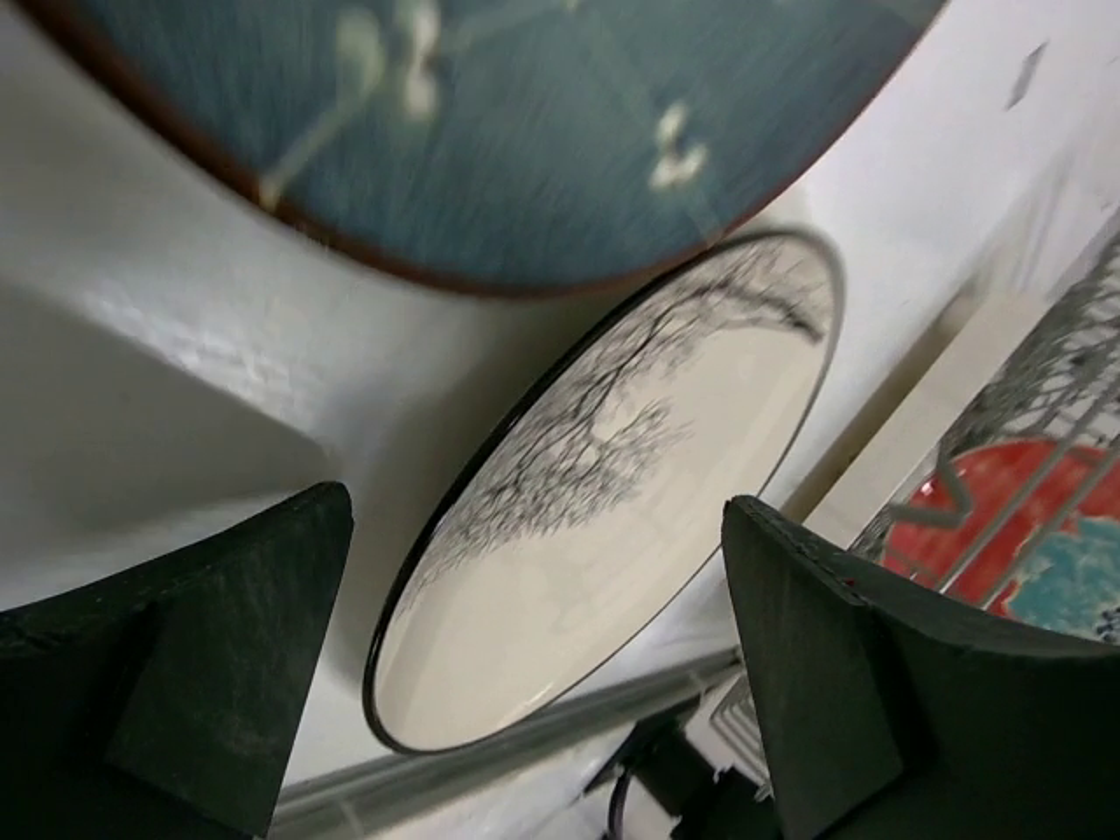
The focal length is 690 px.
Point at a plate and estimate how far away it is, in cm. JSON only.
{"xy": [581, 517], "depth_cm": 24.3}
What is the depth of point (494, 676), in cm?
25.4
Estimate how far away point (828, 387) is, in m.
0.381
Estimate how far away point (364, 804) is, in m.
0.303
